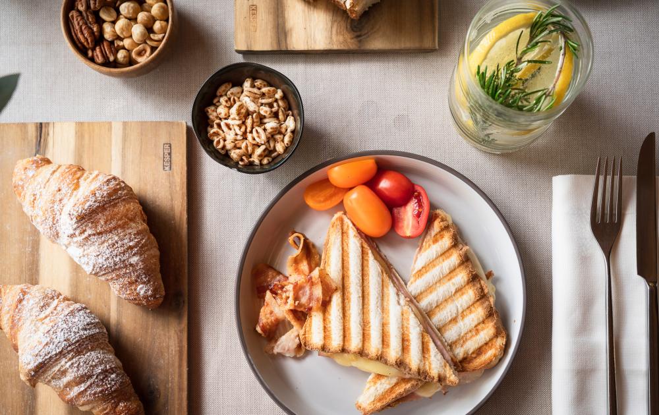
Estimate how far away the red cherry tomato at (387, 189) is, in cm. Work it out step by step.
Edge pixels: (379, 171), (407, 202)
Physical size ≈ 3.4 cm
Size in the image = √((407 - 379)² + (202 - 171)²) = 42 px
Focal length ≈ 710 px
Distance from the camera = focal length × physical size / size in the image = 710 × 3.4 / 42 = 57.5 cm
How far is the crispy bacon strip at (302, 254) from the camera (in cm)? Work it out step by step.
Edge pixels: (302, 233), (302, 275)
Physical size ≈ 3.4 cm
Size in the image = 275 - 233 = 42 px
Distance from the camera = focal length × physical size / size in the image = 710 × 3.4 / 42 = 57.5 cm
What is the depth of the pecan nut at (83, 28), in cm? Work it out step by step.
Edge pixels: (68, 13), (93, 47)
Physical size ≈ 3.3 cm
Size in the image = √((93 - 68)² + (47 - 13)²) = 42 px
Distance from the camera = focal length × physical size / size in the image = 710 × 3.3 / 42 = 55.8 cm
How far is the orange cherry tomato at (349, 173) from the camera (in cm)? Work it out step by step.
Edge pixels: (329, 181), (376, 164)
Physical size ≈ 3.9 cm
Size in the image = √((376 - 329)² + (181 - 164)²) = 50 px
Distance from the camera = focal length × physical size / size in the image = 710 × 3.9 / 50 = 55.4 cm
